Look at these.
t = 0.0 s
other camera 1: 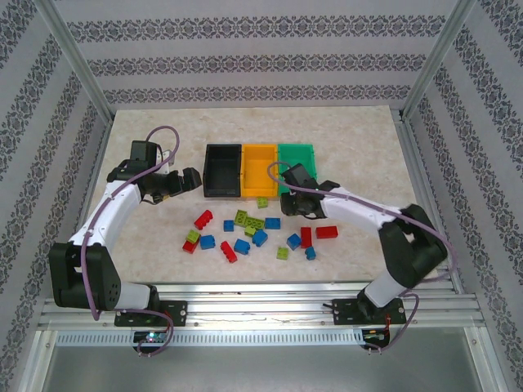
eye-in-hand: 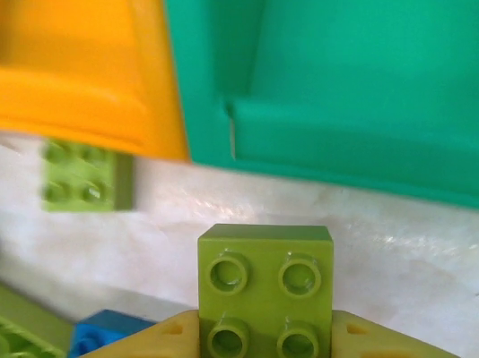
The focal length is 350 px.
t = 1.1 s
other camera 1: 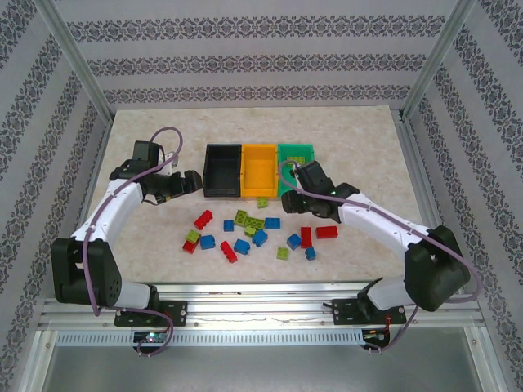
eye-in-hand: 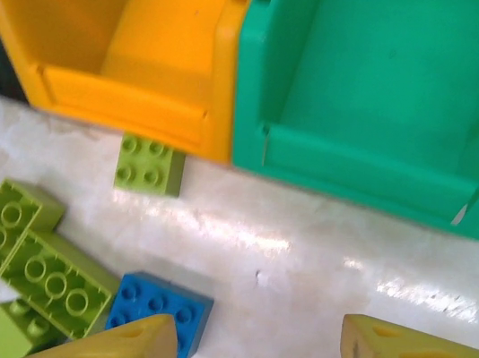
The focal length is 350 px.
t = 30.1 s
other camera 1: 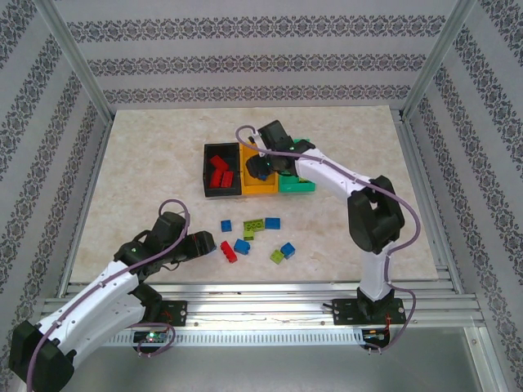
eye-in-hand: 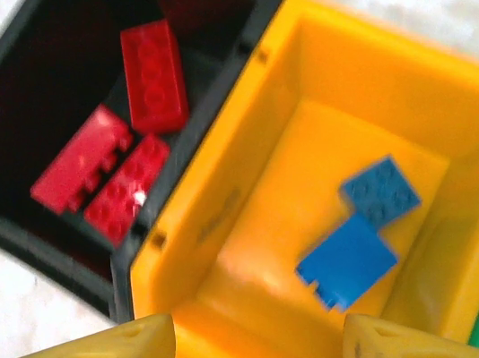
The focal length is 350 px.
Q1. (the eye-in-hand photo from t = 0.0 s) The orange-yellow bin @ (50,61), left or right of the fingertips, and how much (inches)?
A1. left: 3.8 inches

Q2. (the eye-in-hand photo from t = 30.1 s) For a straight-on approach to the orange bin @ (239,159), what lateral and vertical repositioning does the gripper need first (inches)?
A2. left: 0.3 inches; up: 0.7 inches

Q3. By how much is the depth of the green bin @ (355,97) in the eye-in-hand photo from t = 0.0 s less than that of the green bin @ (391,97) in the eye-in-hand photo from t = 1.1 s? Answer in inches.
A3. 1.9 inches

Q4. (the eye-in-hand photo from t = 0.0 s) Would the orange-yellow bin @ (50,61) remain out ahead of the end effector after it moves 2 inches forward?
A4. yes

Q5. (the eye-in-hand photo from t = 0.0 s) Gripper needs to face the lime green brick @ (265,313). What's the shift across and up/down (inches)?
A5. right: 0.1 inches; up: 0.5 inches

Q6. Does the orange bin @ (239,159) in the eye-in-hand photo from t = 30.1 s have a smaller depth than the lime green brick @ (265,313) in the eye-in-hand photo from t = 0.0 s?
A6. no

